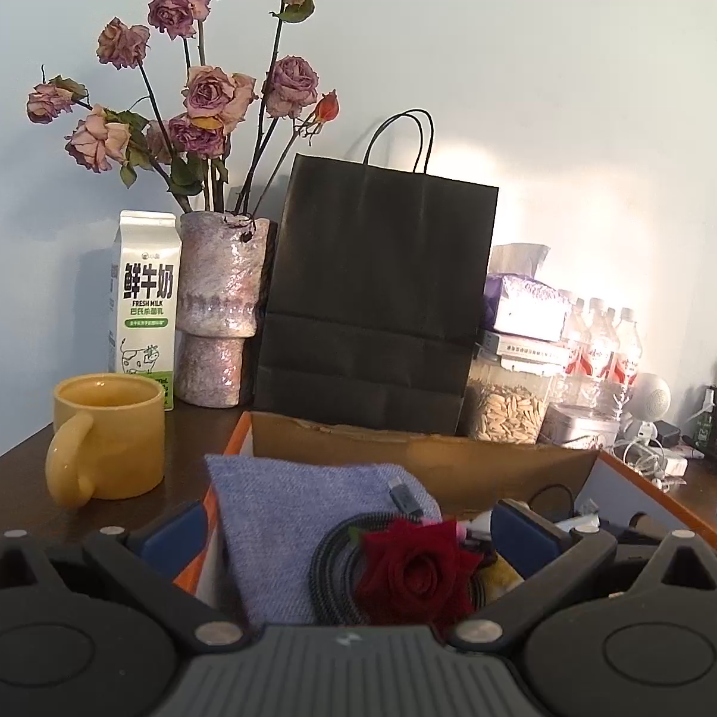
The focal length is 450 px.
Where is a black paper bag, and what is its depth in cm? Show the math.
Pixel: (374, 307)
Edges: (272, 274), (480, 308)
Apparent size = sqrt((480 - 272)^2 + (308 - 274)^2) = 211 px
Physical size ≈ 24.9 cm
Distance = focal length * physical size / apparent size = 450 * 24.9 / 211 = 53.1 cm
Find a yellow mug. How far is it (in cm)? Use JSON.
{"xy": [106, 452], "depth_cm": 28.4}
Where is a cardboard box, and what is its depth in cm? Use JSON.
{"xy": [466, 476], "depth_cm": 36.4}
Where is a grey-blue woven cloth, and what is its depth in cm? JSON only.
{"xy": [278, 508], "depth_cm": 22.1}
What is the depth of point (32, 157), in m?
0.534
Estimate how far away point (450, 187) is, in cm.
48.0
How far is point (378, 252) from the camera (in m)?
0.502
